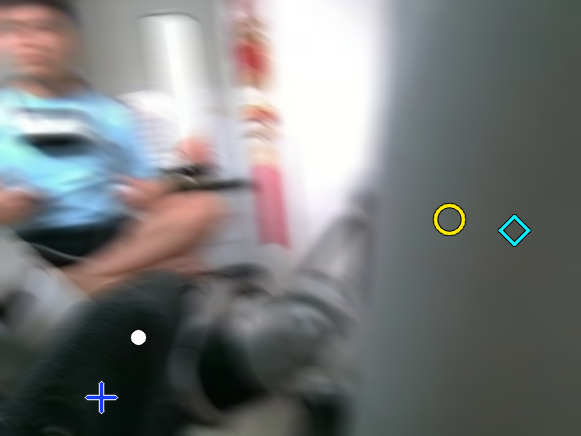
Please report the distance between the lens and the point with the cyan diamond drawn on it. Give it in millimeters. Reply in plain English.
Looks like 67 mm.
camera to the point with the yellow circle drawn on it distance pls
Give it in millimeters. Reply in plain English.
It's roughly 72 mm from the lens.
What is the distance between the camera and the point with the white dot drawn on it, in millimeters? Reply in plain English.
It's 77 mm away.
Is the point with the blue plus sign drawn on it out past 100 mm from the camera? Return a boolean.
false
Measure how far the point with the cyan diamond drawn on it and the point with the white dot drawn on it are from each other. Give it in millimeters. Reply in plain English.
They're about 58 mm apart.
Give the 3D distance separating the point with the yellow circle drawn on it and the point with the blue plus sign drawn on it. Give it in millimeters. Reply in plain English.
About 55 mm, straight-line.
